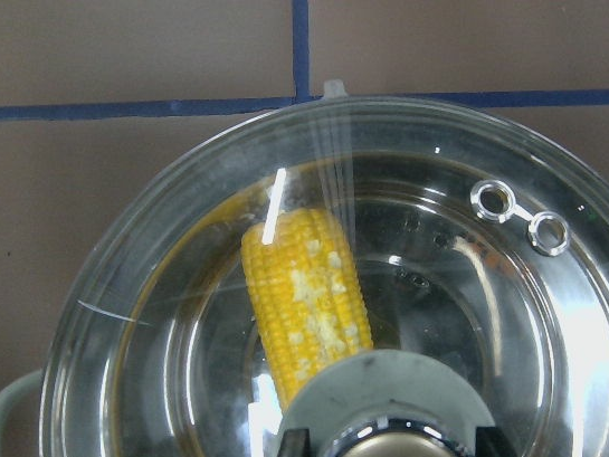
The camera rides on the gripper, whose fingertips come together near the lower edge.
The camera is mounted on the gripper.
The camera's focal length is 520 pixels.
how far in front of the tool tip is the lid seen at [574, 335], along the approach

8.2 cm

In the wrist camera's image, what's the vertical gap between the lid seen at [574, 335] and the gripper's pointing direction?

up: 1.8 cm

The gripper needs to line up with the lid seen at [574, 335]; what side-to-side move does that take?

right: 9.0 cm

